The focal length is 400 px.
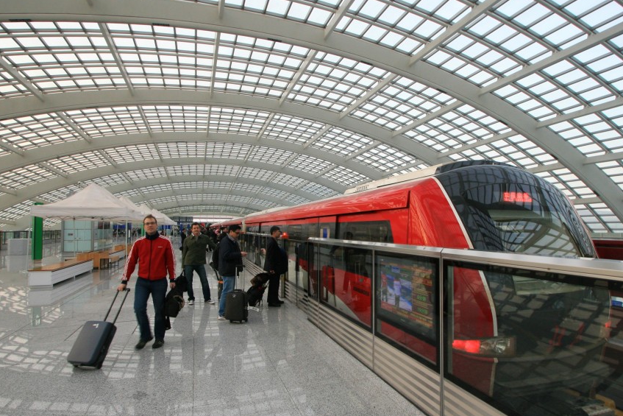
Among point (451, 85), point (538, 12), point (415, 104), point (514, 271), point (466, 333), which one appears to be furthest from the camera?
point (415, 104)

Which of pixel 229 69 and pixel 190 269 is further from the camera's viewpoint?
pixel 229 69

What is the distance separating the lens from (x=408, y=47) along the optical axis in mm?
23001

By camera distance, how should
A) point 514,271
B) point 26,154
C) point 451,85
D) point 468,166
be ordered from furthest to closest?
point 26,154
point 451,85
point 468,166
point 514,271

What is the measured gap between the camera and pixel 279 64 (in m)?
26.7

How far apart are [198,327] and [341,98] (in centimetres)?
2654

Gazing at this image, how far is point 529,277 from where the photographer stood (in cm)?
243

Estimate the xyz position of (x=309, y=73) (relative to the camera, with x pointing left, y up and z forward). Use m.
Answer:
(0.10, 9.07, 27.45)

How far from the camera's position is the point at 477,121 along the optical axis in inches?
1164

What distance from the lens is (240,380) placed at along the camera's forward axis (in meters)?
4.23

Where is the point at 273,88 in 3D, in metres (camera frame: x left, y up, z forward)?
(2.79, 8.86, 30.42)

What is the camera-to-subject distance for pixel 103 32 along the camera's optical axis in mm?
22177

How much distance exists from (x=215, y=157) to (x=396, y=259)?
165ft

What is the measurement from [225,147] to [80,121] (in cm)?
1628

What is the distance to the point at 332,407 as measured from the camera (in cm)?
350

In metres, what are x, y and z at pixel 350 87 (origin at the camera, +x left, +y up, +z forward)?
(-2.83, 8.56, 28.88)

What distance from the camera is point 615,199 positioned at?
1196 inches

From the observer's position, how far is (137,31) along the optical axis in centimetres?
2285

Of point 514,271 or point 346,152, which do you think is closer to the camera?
point 514,271

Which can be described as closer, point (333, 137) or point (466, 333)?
point (466, 333)

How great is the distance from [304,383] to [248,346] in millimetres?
1610

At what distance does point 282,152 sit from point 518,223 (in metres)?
44.6

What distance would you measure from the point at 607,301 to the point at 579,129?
1200 inches
